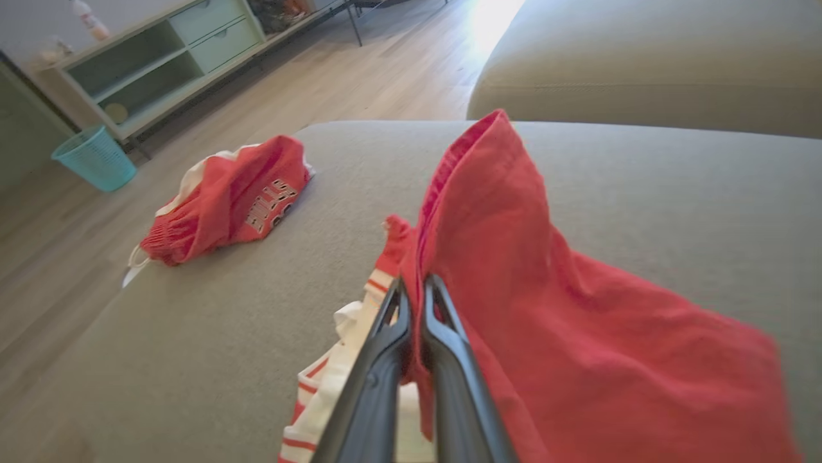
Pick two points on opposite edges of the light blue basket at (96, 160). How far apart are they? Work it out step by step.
True size ≈ 22.0 cm
Opposite edges: (79, 175), (117, 144)
Size in the image = √((117 − 79)² + (175 − 144)²) = 49 px
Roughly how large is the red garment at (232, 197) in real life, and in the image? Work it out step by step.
True size ≈ 16.6 cm
Opposite edges: (155, 222), (310, 174)
Size in the image = √((310 − 155)² + (222 − 174)²) = 162 px
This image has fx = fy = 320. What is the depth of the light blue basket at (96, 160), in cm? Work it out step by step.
Depth = focal length × true size / size in the image = 320 × 22.0 / 49 = 143.7 cm
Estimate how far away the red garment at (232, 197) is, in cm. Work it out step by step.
Depth = focal length × true size / size in the image = 320 × 16.6 / 162 = 32.8 cm
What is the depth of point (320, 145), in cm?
44.4
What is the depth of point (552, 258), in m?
0.17
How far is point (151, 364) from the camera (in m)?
0.28
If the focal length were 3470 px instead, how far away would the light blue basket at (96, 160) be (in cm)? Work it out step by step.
Depth = focal length × true size / size in the image = 3470 × 22.0 / 49 = 1558.0 cm
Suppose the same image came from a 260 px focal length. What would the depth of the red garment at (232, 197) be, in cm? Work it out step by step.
Depth = focal length × true size / size in the image = 260 × 16.6 / 162 = 26.6 cm
